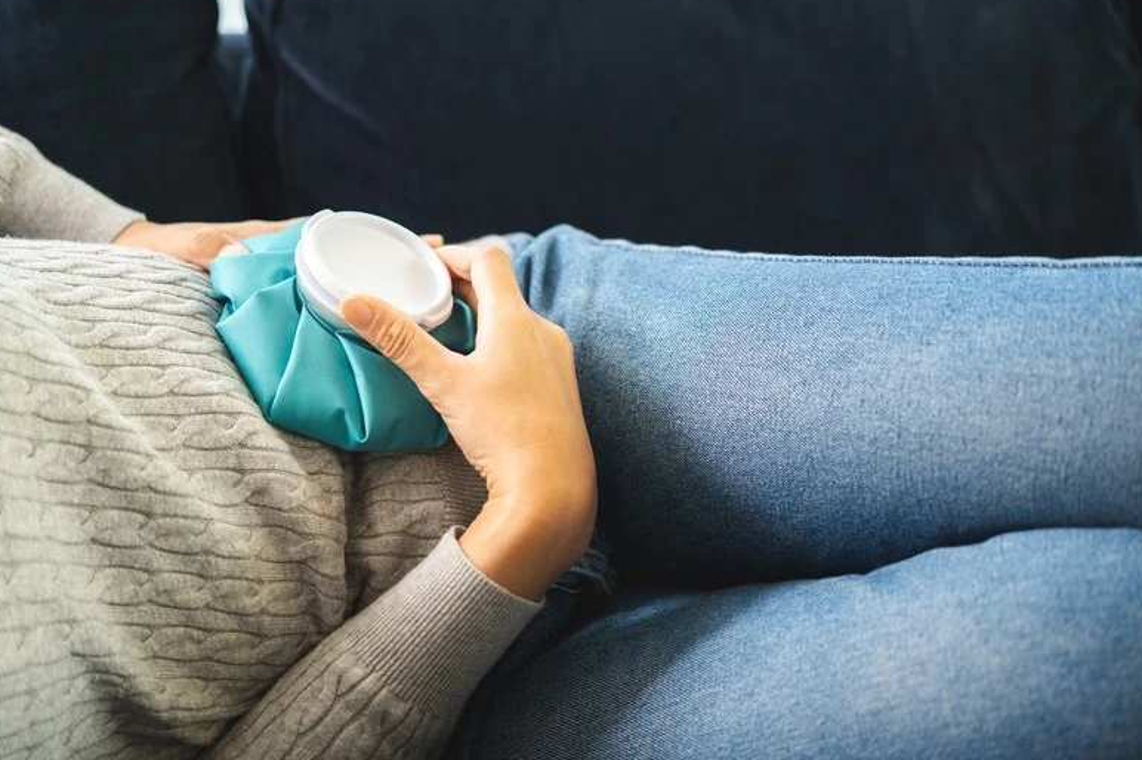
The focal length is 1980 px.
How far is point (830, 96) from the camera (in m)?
1.398
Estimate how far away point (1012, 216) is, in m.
1.420
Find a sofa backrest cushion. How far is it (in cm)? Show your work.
Location: (697, 77)
Edges: (253, 48), (1133, 107)
Span in pixels = sqrt((1133 - 253)^2 + (107 - 48)^2) = 882 px
Actual span: about 62.0 cm
Distance = focal length * actual span / span in pixels = 1980 * 62.0 / 882 = 139.2 cm
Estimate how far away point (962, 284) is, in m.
1.035
